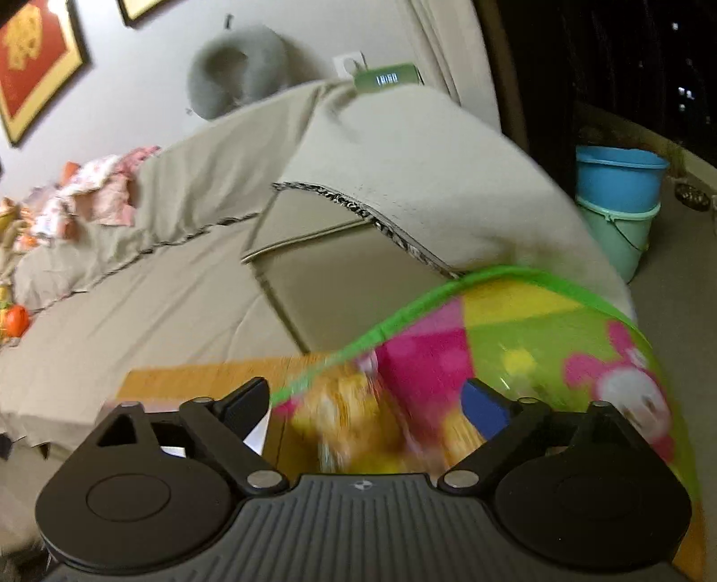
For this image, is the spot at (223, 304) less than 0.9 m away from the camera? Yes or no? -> Yes
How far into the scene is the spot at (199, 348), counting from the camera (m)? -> ~0.452 m
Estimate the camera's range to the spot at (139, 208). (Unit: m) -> ~0.809 m
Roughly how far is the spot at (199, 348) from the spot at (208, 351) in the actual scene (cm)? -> ~2.2 cm
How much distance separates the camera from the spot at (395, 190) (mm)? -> ~212 mm
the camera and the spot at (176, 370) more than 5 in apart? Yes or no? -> Yes
